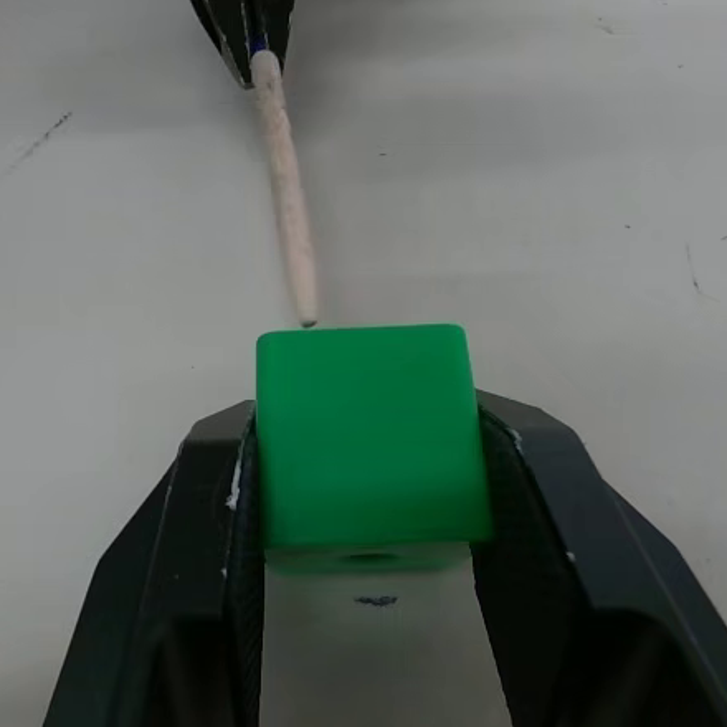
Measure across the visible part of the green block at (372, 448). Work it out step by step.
Physical size ≈ 2.6 cm
Edge pixels: (260, 455), (479, 442)
Size in pixels = sqrt((479 - 260)^2 + (455 - 442)^2) = 219 px
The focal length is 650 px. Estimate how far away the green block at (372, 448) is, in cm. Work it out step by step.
Depth = focal length * physical size / size in pixels = 650 * 2.6 / 219 = 7.7 cm
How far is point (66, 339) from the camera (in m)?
0.111
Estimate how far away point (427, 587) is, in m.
0.090
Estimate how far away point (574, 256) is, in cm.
11.4
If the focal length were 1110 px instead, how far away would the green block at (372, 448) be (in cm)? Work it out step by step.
Depth = focal length * physical size / size in pixels = 1110 * 2.6 / 219 = 13.2 cm
